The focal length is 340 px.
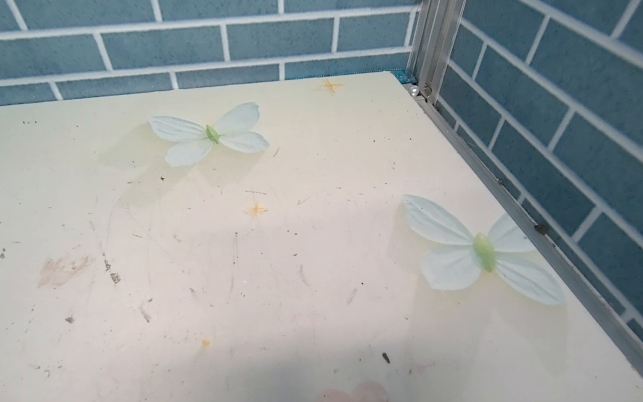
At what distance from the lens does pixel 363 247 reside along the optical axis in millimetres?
235

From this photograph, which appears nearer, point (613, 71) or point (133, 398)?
point (133, 398)

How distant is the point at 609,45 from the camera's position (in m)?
0.269

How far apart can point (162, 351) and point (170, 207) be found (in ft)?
0.357

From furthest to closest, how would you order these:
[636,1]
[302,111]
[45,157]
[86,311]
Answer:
[302,111]
[45,157]
[636,1]
[86,311]

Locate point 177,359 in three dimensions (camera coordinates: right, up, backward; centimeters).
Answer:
(-7.7, -7.9, -16.9)

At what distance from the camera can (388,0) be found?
42.2 centimetres

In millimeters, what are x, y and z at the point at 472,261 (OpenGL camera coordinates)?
(99, -39, -234)

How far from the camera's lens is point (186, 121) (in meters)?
0.335

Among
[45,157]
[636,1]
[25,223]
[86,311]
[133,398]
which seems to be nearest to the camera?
[133,398]

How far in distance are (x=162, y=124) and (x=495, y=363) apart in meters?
0.319

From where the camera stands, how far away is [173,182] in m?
0.271

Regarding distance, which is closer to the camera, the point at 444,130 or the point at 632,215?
the point at 632,215

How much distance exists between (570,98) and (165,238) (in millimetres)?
323

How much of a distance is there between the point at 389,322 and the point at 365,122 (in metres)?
0.203

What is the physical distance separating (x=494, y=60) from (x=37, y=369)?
0.437m

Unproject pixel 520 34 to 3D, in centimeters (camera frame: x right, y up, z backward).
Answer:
(17.5, 13.5, -34.4)

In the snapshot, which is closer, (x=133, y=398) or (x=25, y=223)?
(x=133, y=398)

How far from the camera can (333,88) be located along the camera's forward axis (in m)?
0.396

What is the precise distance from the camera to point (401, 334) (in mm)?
191

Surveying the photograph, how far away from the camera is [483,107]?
1.297 ft

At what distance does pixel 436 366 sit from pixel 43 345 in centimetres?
21.3

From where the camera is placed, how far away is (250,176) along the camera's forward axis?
0.281 m
